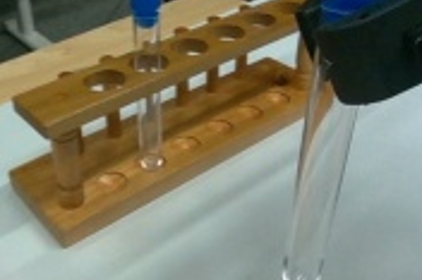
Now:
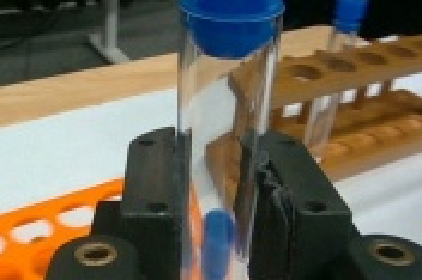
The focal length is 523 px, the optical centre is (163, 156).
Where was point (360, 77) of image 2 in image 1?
[171, 73]
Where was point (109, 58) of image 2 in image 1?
[29, 44]
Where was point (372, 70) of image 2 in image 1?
[189, 61]
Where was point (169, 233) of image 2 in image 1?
on the gripper
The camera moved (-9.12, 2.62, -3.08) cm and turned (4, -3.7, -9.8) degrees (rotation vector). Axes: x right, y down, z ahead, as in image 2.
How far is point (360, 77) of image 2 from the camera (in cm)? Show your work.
Same point in image 1: (171, 73)
Lens distortion: small
Corrected for the turn = (171, 73) rotated by (-4, 3.7, 9.8) degrees = (215, 115)
Disparity in x = 215 - 360 = -145 px
Pixels from centre = 215 - 163 = 52 px
Depth = (focal length × move right - pixels from centre × move ahead) / disparity = (523 × (-9.12) - 52 × (-3.08)) / (-145) = (-4769.76 - (-160.16)) / (-145) = -4609.6 / (-145) = 31.8 cm
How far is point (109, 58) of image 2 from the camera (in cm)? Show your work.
Same point in image 1: (29, 44)
Lens distortion: small
Corrected for the turn = (29, 44) rotated by (-4, 3.7, 9.8) degrees = (83, 65)
Disparity in x = 83 - 109 = -26 px
Pixels from centre = 83 - 163 = -80 px
Depth = (focal length × move right - pixels from centre × move ahead) / disparity = (523 × (-9.12) - (-80) × (-3.08)) / (-26) = (-4769.76 - 246.4) / (-26) = -5016.16 / (-26) = 192.9 cm
